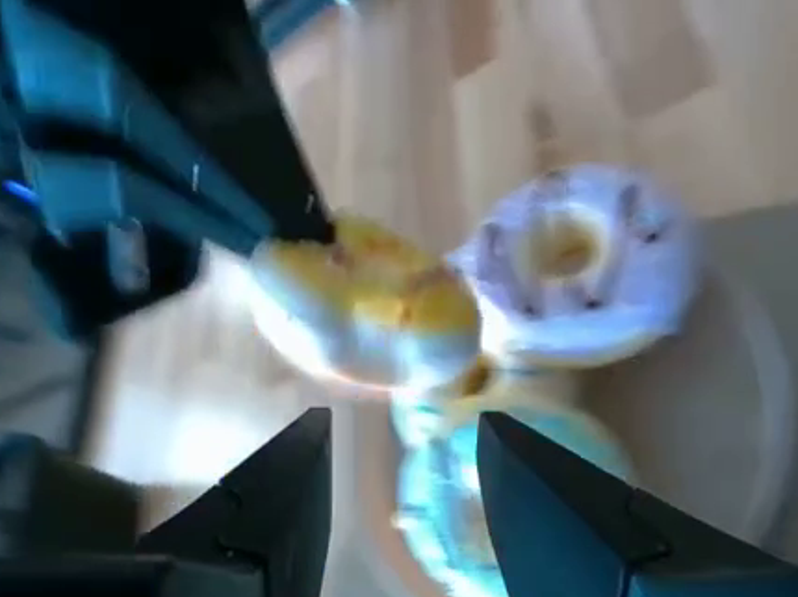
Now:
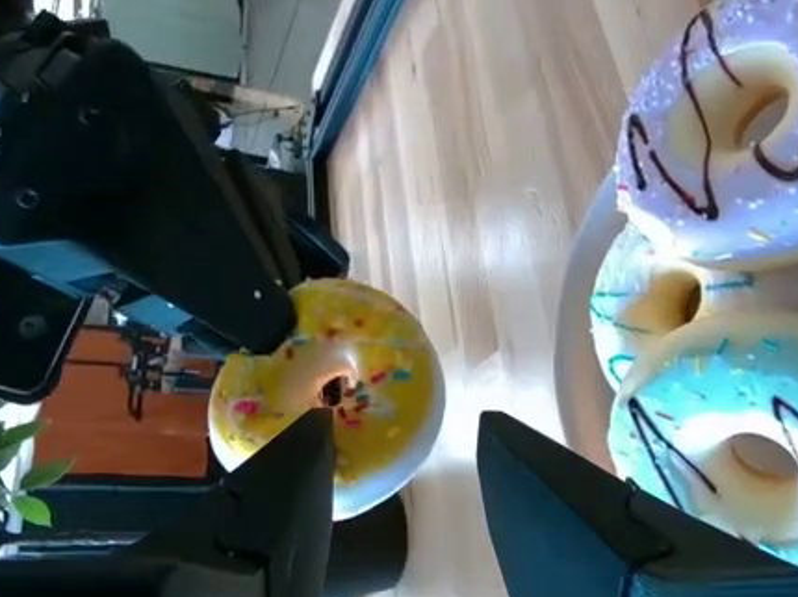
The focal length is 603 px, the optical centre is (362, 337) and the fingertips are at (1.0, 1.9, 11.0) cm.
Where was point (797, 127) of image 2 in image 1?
[601, 274]
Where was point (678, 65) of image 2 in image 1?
[531, 201]
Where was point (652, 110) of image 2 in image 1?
[510, 226]
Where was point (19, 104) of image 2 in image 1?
out of view
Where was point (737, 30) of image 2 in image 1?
[577, 193]
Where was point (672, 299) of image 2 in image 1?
[473, 372]
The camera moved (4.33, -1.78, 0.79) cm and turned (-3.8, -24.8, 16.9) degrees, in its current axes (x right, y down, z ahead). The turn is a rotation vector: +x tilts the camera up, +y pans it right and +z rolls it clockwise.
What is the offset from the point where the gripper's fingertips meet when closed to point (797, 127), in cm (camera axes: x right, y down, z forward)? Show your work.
Match in image 1: (601, 274)
Lens distortion: small
With the camera's turn undone = (601, 274) rotated by (3.8, 24.8, -16.9) degrees = (946, 66)
Parallax in x = 946 - 797 = 149 px
Pixels from centre = 946 - 362 = 584 px
Depth = (focal length * move right - pixels from centre * move ahead) / parallax = (603 * 4.33 - 584 * 0.79) / 149 = (2610.99 - 461.36) / 149 = 2149.63 / 149 = 14.4 cm
Right of the camera = (x - centre x) * depth / focal length = (797 - 362) * 14.4 / 603 = 10.4 cm
Down from the camera = (y - centre y) * depth / focal length = (127 - 337) * 14.4 / 603 = -5.0 cm
Offset = (right, down, depth) - fingertips = (10.4, -5.0, 14.4) - (1.0, 1.9, 11.0) = (9.4, -6.9, 3.4) cm
Between the fingers? no
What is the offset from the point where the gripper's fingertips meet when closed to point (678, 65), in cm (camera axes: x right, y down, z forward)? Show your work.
Match in image 1: (531, 201)
Lens distortion: small
With the camera's turn undone = (531, 201) rotated by (3.8, 24.8, -16.9) degrees = (806, 18)
Parallax in x = 806 - 678 = 128 px
Pixels from centre = 806 - 362 = 444 px
Depth = (focal length * move right - pixels from centre * move ahead) / parallax = (603 * 4.33 - 444 * 0.79) / 128 = (2610.99 - 350.76) / 128 = 2260.23 / 128 = 17.7 cm
Right of the camera ~ 9.4 cm
Down from the camera ~ -8.1 cm
Offset = (right, down, depth) - fingertips = (9.4, -8.1, 17.7) - (1.0, 1.9, 11.0) = (8.4, -10.0, 6.7) cm
Between the fingers? no
